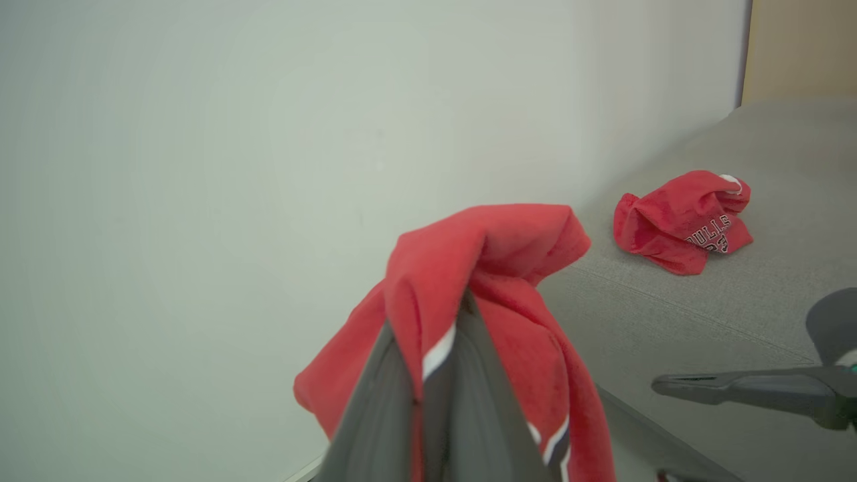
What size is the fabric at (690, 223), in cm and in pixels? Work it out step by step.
Real size ≈ 18.5 cm
Opposite edges: (621, 247), (745, 205)
Size in pixels = √((745 - 621)² + (247 - 205)²) = 131 px
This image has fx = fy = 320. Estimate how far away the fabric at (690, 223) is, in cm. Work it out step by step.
Distance = focal length · real size / size in pixels = 320 · 18.5 / 131 = 45.2 cm
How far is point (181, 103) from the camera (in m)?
0.39
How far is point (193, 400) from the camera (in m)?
0.48
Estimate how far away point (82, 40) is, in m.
0.32
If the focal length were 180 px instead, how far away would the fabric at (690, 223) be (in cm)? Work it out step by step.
Distance = focal length · real size / size in pixels = 180 · 18.5 / 131 = 25.4 cm
